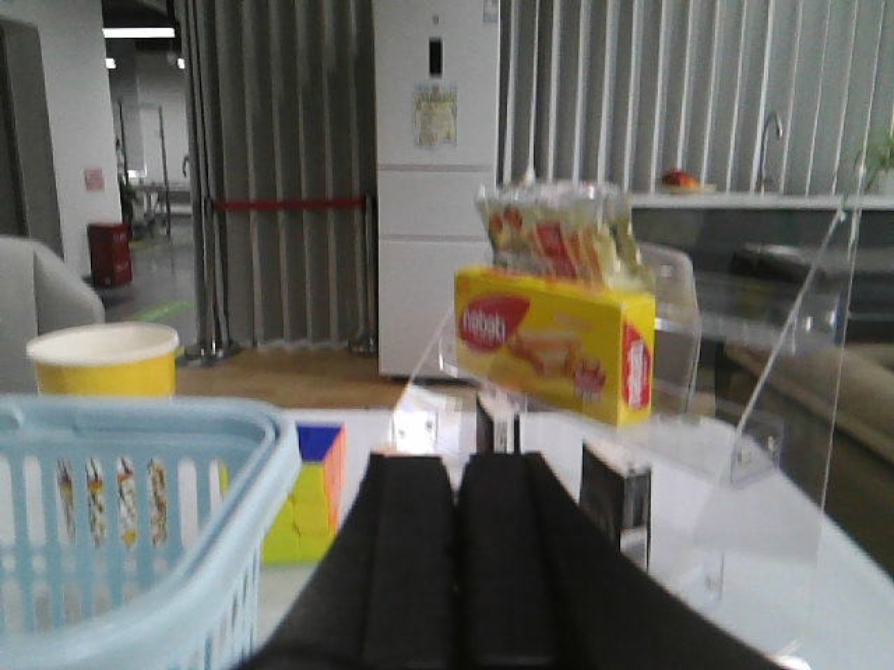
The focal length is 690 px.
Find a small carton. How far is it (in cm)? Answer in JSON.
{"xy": [563, 342], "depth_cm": 52.6}
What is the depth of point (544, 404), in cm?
55.3
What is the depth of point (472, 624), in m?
0.08
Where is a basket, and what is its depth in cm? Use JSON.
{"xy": [132, 554], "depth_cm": 42.7}
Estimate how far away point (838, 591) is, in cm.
55.2
